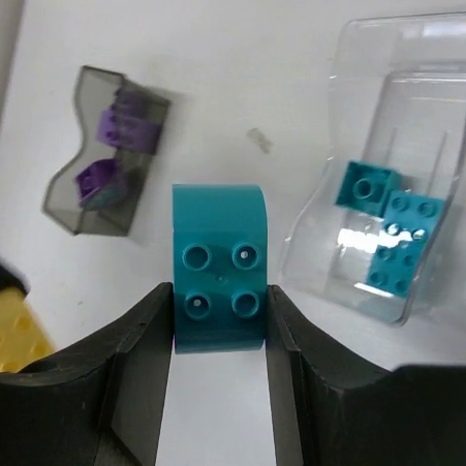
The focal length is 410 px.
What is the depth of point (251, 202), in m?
0.139
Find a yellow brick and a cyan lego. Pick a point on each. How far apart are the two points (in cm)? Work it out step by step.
Yellow brick: at (4, 337), depth ≈ 20.3 cm
Cyan lego: at (220, 221), depth ≈ 13.5 cm
Gap across the image ≈ 12.4 cm
Depth gap = 20.3 - 13.5 = 6.8 cm
Total distance = √(gap across the image² + depth gap²) = √(12.4² + 6.8²) = 14.1 cm
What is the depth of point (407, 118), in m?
0.270
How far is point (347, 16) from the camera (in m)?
0.304
